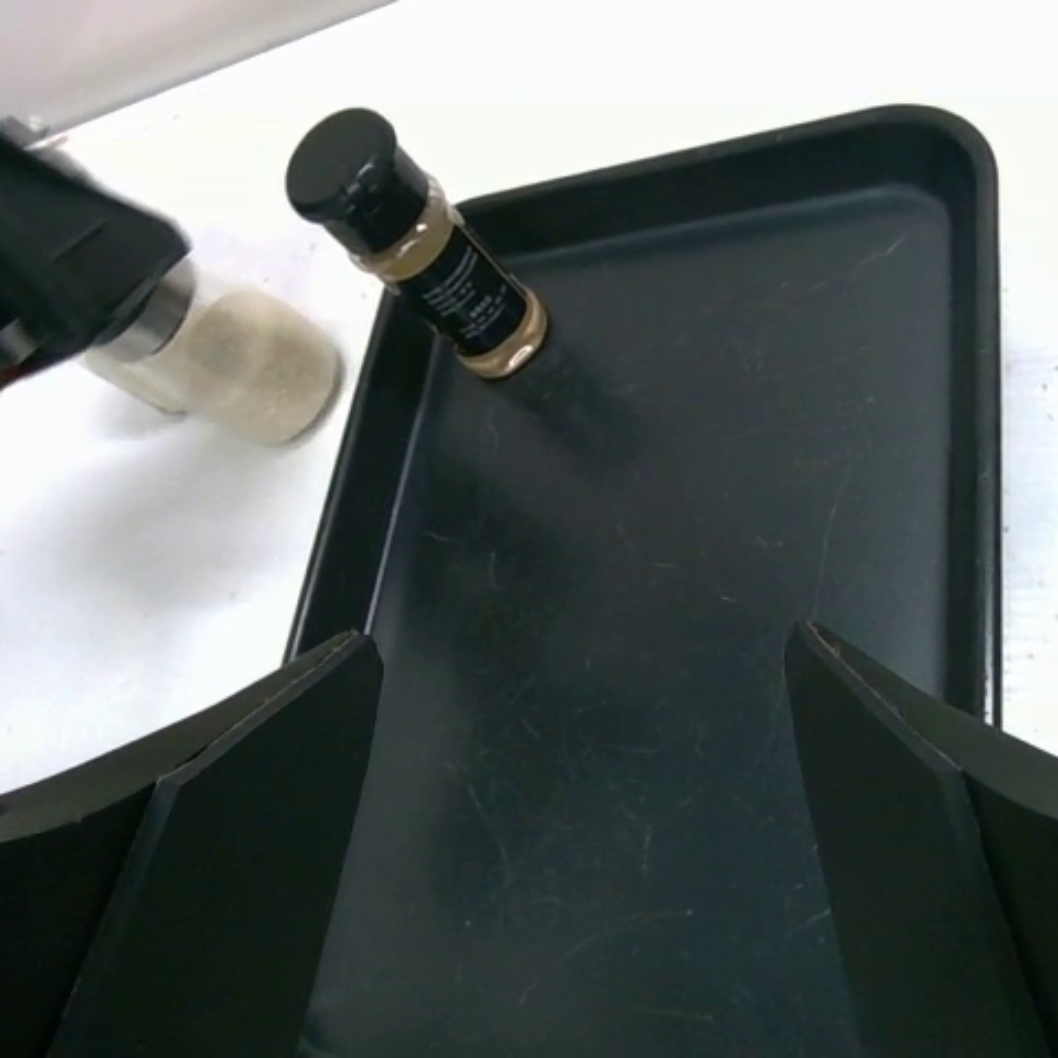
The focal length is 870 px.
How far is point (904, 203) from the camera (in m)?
0.30
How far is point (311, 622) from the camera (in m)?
0.32
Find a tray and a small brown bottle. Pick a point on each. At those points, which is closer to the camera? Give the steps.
Tray: at (578, 549), depth ≈ 30.8 cm
Small brown bottle: at (353, 181), depth ≈ 26.5 cm
Compare the depths: 26.5 < 30.8
Answer: small brown bottle
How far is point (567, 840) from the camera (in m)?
0.27
